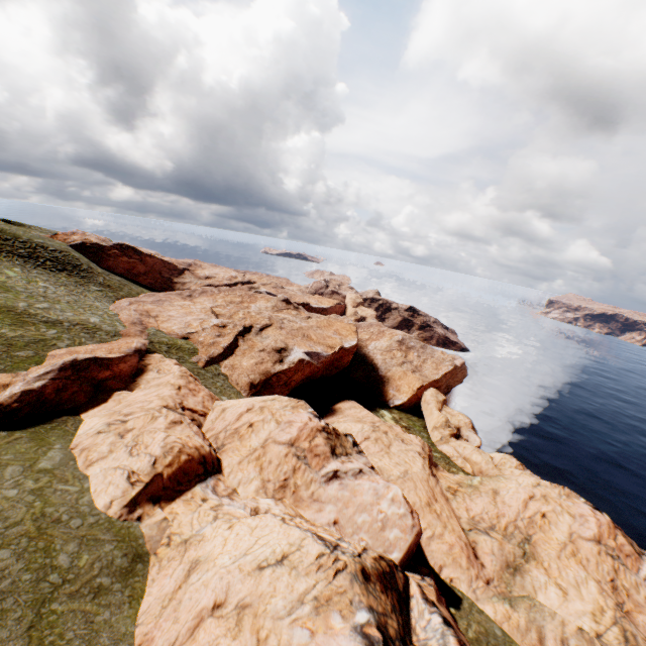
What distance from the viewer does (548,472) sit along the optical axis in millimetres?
47688

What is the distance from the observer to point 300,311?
231 feet

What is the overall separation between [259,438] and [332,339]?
31030 millimetres

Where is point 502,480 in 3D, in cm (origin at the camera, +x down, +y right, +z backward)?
(1524, 1728, -3116)

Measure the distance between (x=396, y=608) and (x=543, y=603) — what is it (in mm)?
17335

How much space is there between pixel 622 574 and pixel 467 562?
1204 cm

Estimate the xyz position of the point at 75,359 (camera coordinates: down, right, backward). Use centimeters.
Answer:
(289, -1944, -2534)

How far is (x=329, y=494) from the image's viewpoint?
21625mm

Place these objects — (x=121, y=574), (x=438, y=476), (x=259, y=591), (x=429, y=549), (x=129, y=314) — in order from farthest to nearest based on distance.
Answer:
(x=129, y=314)
(x=438, y=476)
(x=429, y=549)
(x=121, y=574)
(x=259, y=591)

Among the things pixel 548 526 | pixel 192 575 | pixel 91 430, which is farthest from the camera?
pixel 548 526

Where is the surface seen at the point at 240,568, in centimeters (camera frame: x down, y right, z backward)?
(939, -314, -1234)

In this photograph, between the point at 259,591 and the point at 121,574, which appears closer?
the point at 259,591

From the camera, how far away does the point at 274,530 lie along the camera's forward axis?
14.3 metres

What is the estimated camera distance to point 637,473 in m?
51.8

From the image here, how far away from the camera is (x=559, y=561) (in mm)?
24516

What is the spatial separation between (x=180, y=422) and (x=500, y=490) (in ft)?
94.3

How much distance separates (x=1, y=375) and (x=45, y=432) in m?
6.08

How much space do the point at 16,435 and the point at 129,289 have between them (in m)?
42.5

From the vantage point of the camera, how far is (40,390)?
2248 centimetres

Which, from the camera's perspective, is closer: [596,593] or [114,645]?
[114,645]

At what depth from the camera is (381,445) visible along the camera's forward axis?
110 feet

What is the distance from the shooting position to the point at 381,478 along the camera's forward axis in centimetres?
2278

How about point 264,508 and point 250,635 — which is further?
point 264,508
